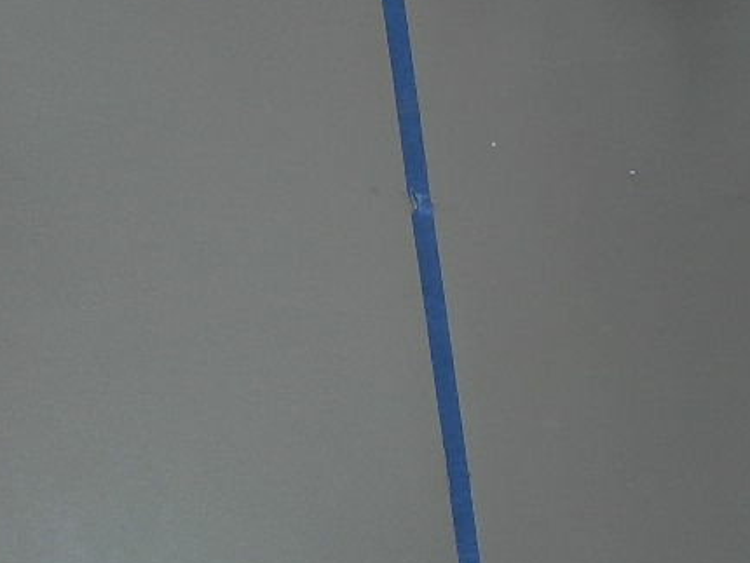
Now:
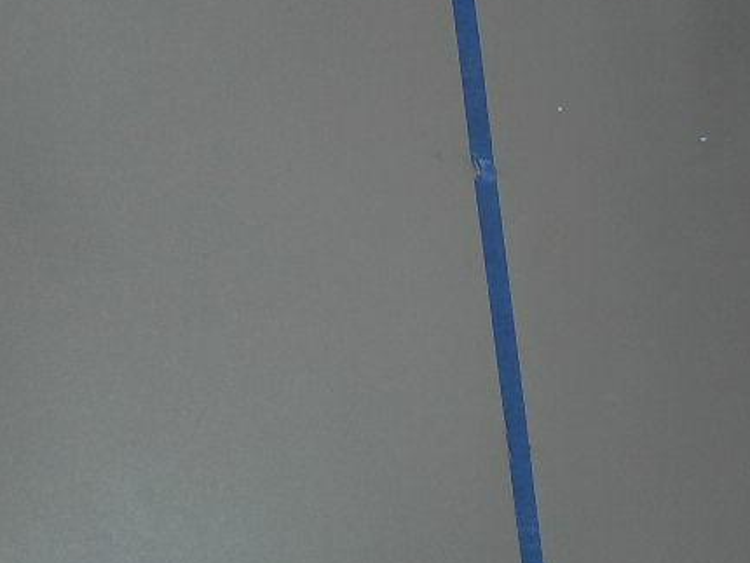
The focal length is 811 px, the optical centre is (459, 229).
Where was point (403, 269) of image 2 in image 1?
[342, 302]
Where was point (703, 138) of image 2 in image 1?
[632, 171]
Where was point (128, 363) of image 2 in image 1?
[67, 400]
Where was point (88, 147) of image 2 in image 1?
[26, 185]
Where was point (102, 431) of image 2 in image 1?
[41, 468]
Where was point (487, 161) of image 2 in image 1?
[424, 195]
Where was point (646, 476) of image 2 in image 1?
[583, 501]
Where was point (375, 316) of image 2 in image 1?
[315, 348]
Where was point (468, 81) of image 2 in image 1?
[404, 117]
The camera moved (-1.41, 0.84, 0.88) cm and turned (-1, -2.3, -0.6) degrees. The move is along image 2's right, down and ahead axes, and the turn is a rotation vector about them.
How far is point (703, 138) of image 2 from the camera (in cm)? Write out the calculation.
Same point in image 1: (632, 171)
Lens distortion: small
Without the rotation = (632, 171) rotated by (1, 2.3, 0.6) degrees = (667, 158)
Disparity in x = 667 - 703 = -36 px
Pixels from centre = 667 - 459 = 208 px
Depth = (focal length × move right - pixels from centre × move ahead) / disparity = (811 × (-1.41) - 208 × 0.88) / (-36) = (-1143.51 - 183.04) / (-36) = -1326.55 / (-36) = 36.8 cm
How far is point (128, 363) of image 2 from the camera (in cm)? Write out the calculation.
Same point in image 1: (67, 400)
Lens distortion: small
Without the rotation = (67, 400) rotated by (1, 2.3, 0.6) degrees = (106, 378)
Disparity in x = 106 - 128 = -22 px
Pixels from centre = 106 - 459 = -353 px
Depth = (focal length × move right - pixels from centre × move ahead) / disparity = (811 × (-1.41) - (-353) × 0.88) / (-22) = (-1143.51 - (-310.64)) / (-22) = -832.87 / (-22) = 37.9 cm
